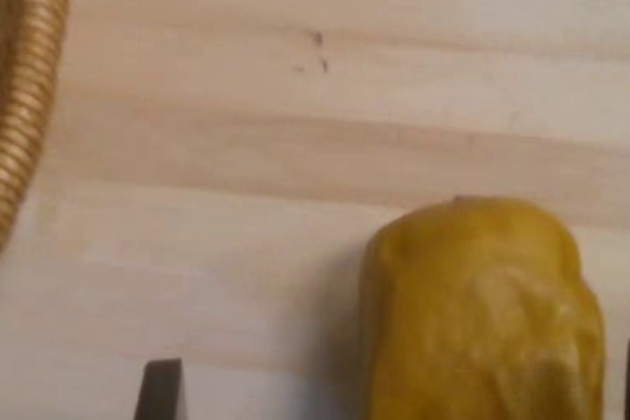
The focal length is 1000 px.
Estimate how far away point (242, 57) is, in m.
0.281
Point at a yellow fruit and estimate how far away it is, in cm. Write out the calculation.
Location: (483, 319)
Edge pixels: (369, 368), (602, 364)
Span in pixels = √((602 - 369)² + (368 - 364)²) = 233 px
Actual span ≈ 4.4 cm
Depth = focal length × actual span / span in pixels = 1000 × 4.4 / 233 = 18.9 cm
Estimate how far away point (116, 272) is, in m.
0.271
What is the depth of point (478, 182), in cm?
26.9
